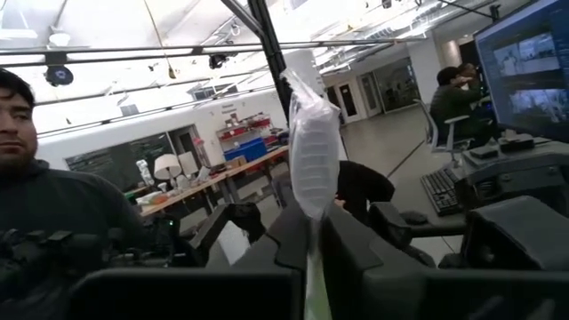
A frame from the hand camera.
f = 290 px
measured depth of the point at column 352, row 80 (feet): 17.4
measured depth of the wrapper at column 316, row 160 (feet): 0.3
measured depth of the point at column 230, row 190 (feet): 12.0
